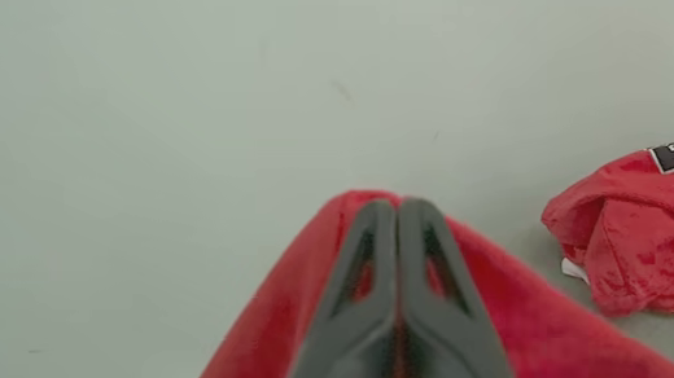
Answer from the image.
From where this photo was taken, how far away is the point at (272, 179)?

Around 731 mm.

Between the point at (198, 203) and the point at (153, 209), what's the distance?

Around 49 mm, point to point.

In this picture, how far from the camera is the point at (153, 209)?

The point at (153, 209) sits about 664 mm away.

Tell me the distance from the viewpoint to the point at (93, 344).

About 691 mm.

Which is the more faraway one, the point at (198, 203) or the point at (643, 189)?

The point at (198, 203), it's more distant.

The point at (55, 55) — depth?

554 mm.

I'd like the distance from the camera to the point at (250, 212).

About 732 mm from the camera.

